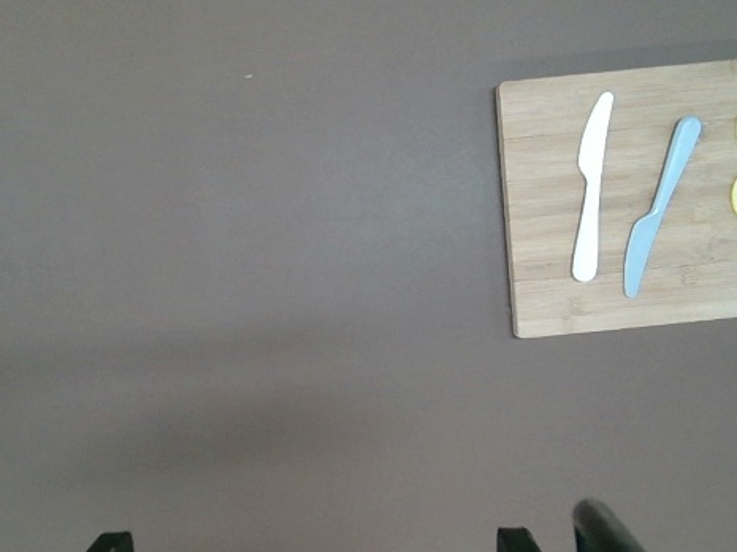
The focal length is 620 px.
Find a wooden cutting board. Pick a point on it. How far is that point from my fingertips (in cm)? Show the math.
Where the fingertips would meet: pixel (315, 538), depth ≈ 16.4 cm
Wooden cutting board: pixel (717, 265), depth ≈ 58.3 cm
Ahead = object depth - fingertip depth = 58.3 - 16.4 = 41.9 cm
Right of the fingertips ≈ 35.7 cm
Down from the fingertips ≈ -10.7 cm
Distance = sqrt(ahead^2 + right^2 + down^2) = sqrt(41.9^2 + 35.7^2 + (-10.7)^2) = 56.1 cm
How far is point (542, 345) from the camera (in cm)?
59.8
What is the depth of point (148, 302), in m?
0.589
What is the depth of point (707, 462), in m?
0.611
